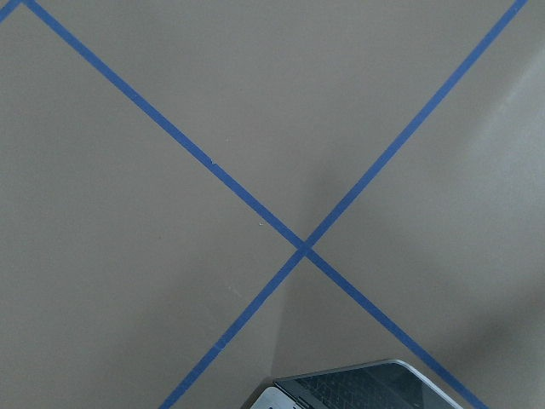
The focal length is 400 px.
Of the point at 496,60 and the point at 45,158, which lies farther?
the point at 496,60

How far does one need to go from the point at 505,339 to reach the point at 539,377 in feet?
0.187

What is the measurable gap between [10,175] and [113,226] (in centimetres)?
11.8

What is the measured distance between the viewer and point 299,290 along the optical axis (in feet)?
1.369

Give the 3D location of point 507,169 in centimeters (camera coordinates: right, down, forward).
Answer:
(25.8, -4.1, 43.4)

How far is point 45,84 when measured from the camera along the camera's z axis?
1.352ft

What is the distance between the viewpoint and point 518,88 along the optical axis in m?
0.439

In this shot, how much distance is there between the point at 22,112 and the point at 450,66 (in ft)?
1.513

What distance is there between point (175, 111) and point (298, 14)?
0.558 feet

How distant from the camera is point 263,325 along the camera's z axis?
41.4 centimetres

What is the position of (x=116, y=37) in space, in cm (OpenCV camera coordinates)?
(-16.6, -17.9, 41.8)

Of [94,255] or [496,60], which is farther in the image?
[496,60]

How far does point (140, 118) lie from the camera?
0.416m

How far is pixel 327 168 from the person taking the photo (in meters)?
0.424

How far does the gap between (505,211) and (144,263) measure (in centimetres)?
39.2

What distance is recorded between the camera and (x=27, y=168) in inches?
16.04

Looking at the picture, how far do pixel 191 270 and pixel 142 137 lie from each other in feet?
0.487

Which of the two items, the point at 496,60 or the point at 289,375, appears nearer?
the point at 289,375

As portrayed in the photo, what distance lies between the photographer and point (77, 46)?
41.6cm

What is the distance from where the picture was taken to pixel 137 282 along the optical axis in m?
0.408

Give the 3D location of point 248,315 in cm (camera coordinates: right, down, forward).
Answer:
(-2.5, 11.4, 41.3)
